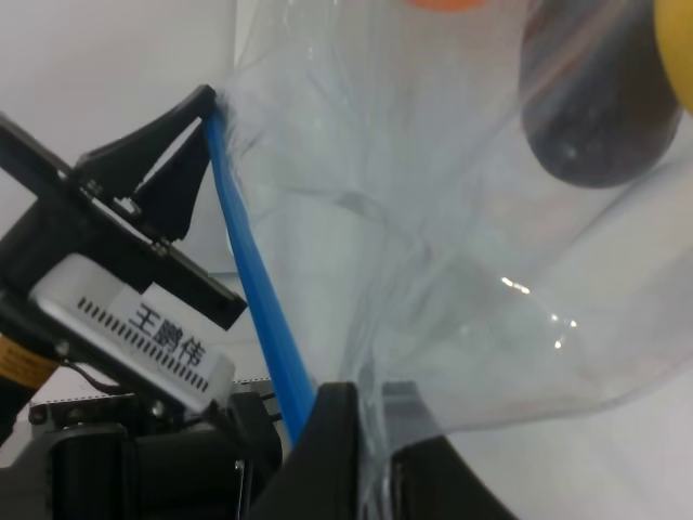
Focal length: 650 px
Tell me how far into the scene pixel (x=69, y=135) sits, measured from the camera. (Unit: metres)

~0.813 metres

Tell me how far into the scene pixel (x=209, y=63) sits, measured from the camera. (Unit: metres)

~0.823 metres

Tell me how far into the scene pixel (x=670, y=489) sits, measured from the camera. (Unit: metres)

~0.259 metres

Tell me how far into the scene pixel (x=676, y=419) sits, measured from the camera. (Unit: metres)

~0.259 metres

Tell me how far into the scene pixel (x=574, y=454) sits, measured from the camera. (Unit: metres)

~0.306 metres

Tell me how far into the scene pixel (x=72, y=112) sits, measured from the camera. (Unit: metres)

~0.800 metres

